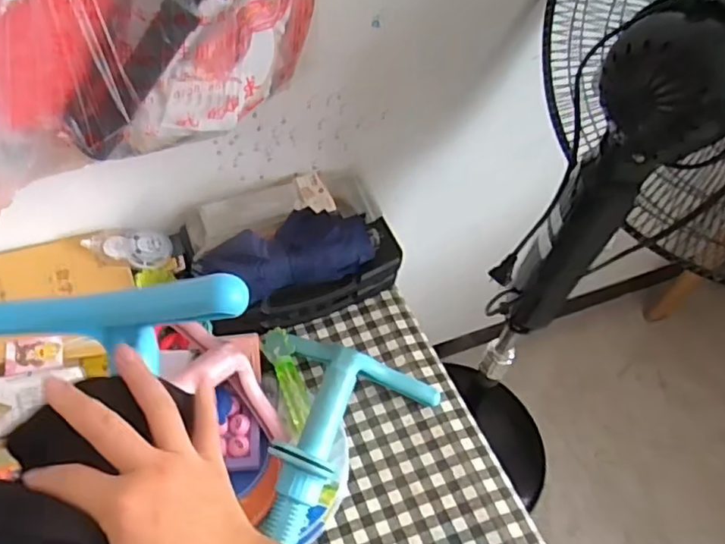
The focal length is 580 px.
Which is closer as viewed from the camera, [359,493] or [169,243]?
[359,493]

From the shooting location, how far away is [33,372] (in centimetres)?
59.1

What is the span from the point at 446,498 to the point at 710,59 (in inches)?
18.31

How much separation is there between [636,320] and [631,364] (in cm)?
12.0

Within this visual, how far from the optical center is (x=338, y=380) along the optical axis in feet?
2.090

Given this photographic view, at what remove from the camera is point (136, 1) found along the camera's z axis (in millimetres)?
449

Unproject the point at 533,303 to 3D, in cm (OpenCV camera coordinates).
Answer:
(22.8, 4.1, 83.4)

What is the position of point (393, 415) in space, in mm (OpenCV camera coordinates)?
(33, 166, 695)

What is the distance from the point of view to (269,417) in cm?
64.2

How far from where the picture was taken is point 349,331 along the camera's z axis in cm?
76.2

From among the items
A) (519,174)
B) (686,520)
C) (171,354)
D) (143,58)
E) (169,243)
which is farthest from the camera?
(686,520)

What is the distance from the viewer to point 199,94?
53.3cm

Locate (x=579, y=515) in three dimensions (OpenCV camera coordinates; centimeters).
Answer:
(45.6, 52.2, 134.4)

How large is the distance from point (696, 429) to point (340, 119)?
1.135m

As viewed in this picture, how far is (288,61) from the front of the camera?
599 mm

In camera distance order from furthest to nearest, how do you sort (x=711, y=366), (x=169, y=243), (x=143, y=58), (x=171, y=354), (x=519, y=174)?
(x=711, y=366) > (x=519, y=174) > (x=169, y=243) > (x=171, y=354) > (x=143, y=58)

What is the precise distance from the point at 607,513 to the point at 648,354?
38.2 centimetres

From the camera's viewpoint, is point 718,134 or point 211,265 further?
point 211,265

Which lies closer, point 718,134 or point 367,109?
point 718,134

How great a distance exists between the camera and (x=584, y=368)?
146.2 centimetres

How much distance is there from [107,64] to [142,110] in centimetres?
5.5

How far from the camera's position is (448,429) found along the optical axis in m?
0.690

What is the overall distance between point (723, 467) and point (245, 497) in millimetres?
1159
